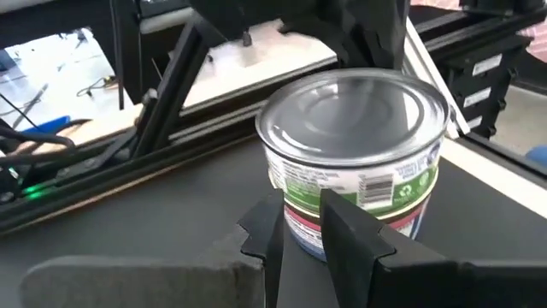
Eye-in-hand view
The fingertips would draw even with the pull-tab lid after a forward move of 0.6 inches.
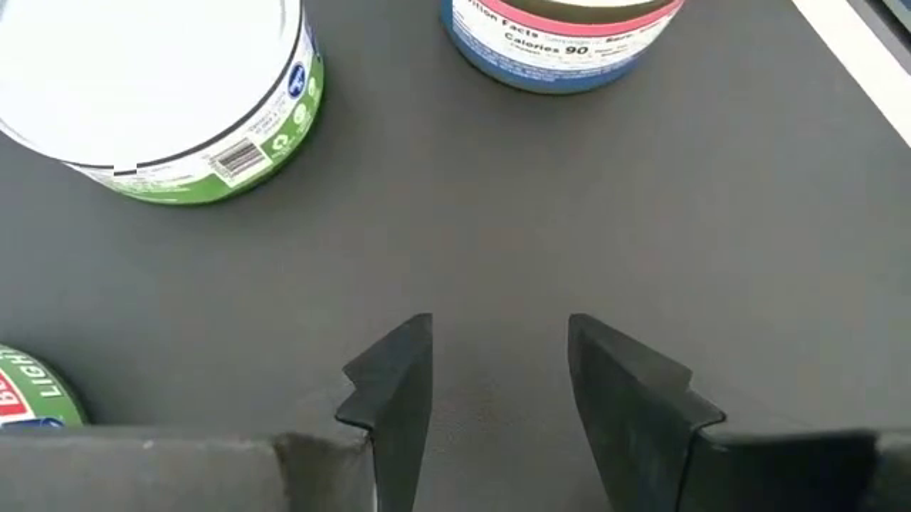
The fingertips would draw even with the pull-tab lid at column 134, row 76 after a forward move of 1.2 inches.
